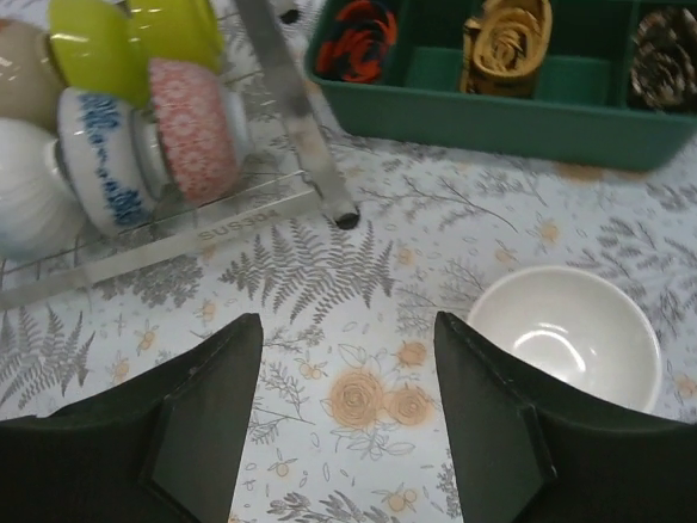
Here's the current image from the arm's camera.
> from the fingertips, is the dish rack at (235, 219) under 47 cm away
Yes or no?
Yes
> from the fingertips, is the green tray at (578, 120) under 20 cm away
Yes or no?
No
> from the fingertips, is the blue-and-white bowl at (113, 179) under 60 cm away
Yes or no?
Yes
